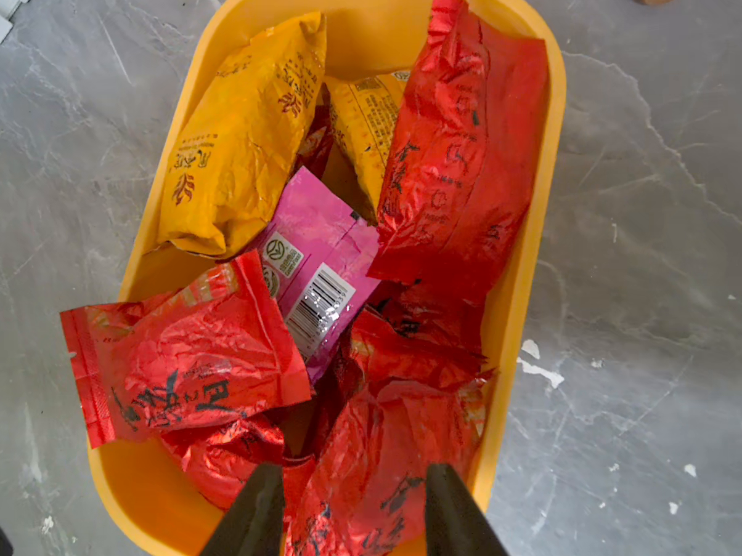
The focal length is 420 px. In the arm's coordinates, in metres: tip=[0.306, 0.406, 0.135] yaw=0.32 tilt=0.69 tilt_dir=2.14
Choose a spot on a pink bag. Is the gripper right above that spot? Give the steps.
Pink bag: pixel (312, 267)
Spot straight below the gripper: (368, 451)
Gap right in the image ~ -0.025 m
Gap up in the image ~ 0.057 m
Image right, in the arm's axes = (cos(yaw), sin(yaw)) = (cos(0.32), sin(0.32)) = (0.949, 0.315)
Image up, in the arm's axes = (-sin(yaw), cos(yaw)) = (-0.315, 0.949)
Move = gap right * image right + gap up * image up = -0.025 * (0.949, 0.315) + 0.057 * (-0.315, 0.949) = (-0.042, 0.046) m
Target = tip + move = (0.306, 0.406) + (-0.042, 0.046) = (0.264, 0.452) m
Distance to move = sqrt((-0.042)**2 + 0.046**2) = 0.062 m
Lined up (within 0.02 m)? 0.062 >= 0.02, so no
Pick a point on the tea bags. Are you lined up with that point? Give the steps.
Tea bags: pixel (440, 159)
Spot straight below the gripper: (368, 451)
Gap right in the image ~ 0.024 m
Gap up in the image ~ 0.086 m
Image right, in the arm's axes = (cos(yaw), sin(yaw)) = (cos(0.32), sin(0.32)) = (0.949, 0.315)
Image up, in the arm's axes = (-sin(yaw), cos(yaw)) = (-0.315, 0.949)
Move = gap right * image right + gap up * image up = 0.024 * (0.949, 0.315) + 0.086 * (-0.315, 0.949) = (-0.004, 0.089) m
Target = tip + move = (0.306, 0.406) + (-0.004, 0.089) = (0.302, 0.495) m
Distance to move = sqrt((-0.004)**2 + 0.089**2) = 0.089 m
Lined up (within 0.02 m)? 0.089 >= 0.02, so no
